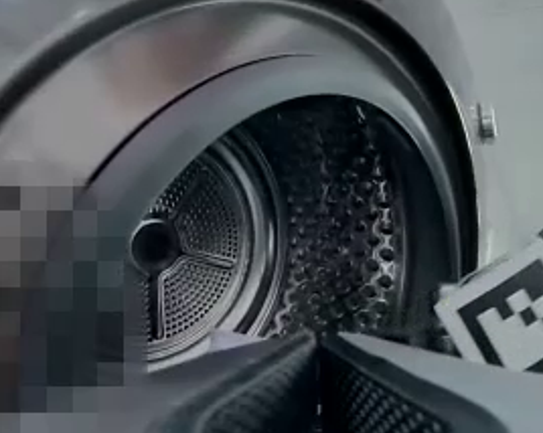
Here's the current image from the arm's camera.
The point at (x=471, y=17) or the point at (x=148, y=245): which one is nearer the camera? The point at (x=148, y=245).
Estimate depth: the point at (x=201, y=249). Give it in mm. About 598 millimetres.
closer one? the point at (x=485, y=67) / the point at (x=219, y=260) The point at (x=219, y=260).
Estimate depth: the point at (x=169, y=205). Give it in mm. About 550 millimetres.
